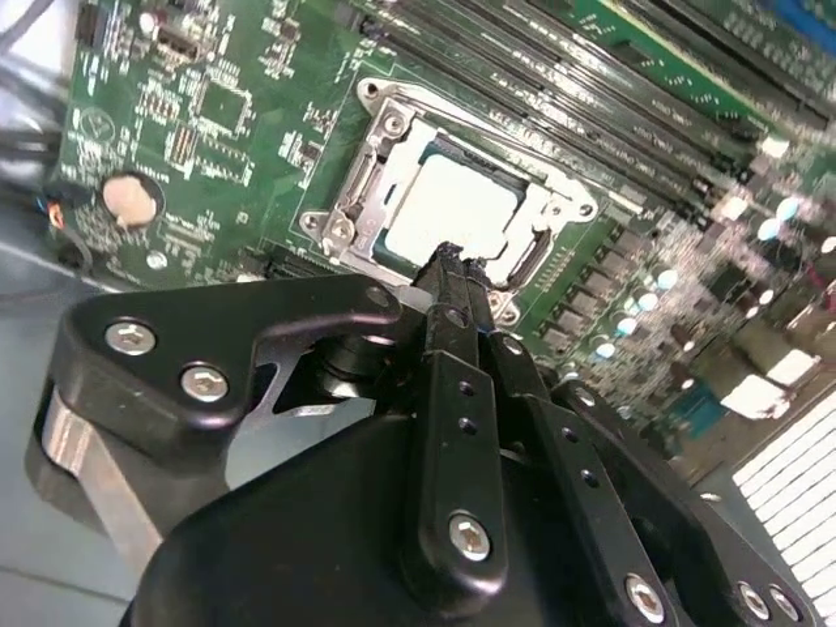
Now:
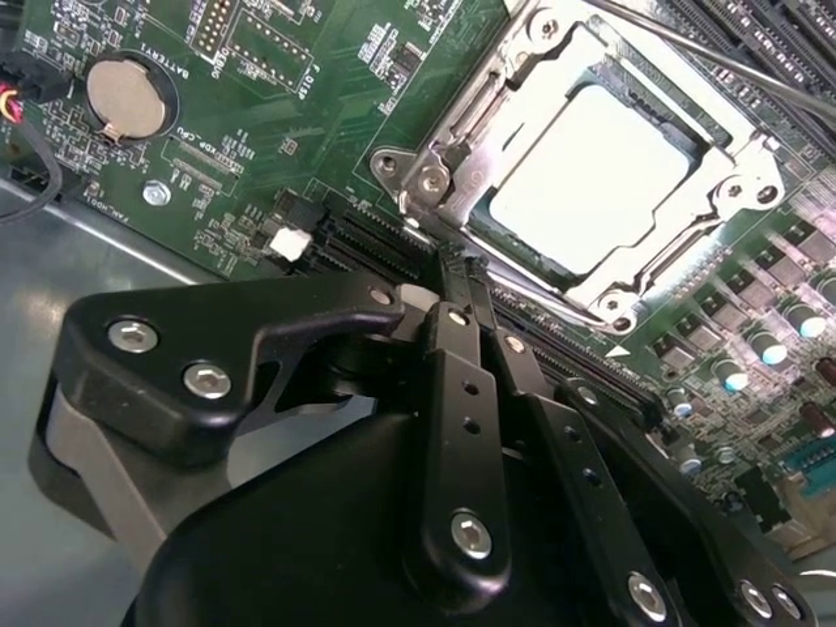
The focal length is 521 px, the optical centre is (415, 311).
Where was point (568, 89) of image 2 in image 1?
[419, 158]
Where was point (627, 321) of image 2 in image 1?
[513, 314]
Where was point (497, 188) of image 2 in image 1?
[387, 229]
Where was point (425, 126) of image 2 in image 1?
[331, 193]
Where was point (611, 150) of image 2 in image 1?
[459, 195]
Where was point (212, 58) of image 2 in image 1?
[183, 167]
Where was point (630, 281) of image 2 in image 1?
[503, 283]
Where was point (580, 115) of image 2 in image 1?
[432, 174]
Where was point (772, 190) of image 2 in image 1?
[589, 207]
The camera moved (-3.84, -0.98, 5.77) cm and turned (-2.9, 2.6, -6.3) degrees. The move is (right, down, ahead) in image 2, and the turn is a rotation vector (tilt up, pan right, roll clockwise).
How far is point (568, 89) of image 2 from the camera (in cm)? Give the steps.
Match in image 1: (419, 158)
Lens distortion: small
Corrected for the turn = (419, 158) rotated by (2.9, -2.6, 6.3) degrees = (414, 129)
Disparity in x = 414 - 568 = -154 px
Pixels from centre = 414 - 415 = -1 px
Depth = (focal length * move right - pixels from centre * move ahead) / disparity = (521 * (-3.84) - (-1) * 5.77) / (-154) = (-2000.64 - (-5.77)) / (-154) = -1994.87 / (-154) = 13.0 cm
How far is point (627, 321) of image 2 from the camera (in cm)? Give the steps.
Match in image 1: (513, 314)
Lens distortion: small
Corrected for the turn = (513, 314) rotated by (2.9, -2.6, 6.3) degrees = (489, 297)
Disparity in x = 489 - 627 = -138 px
Pixels from centre = 489 - 415 = 74 px
Depth = (focal length * move right - pixels from centre * move ahead) / disparity = (521 * (-3.84) - 74 * 5.77) / (-138) = (-2000.64 - 426.98) / (-138) = -2427.62 / (-138) = 17.6 cm
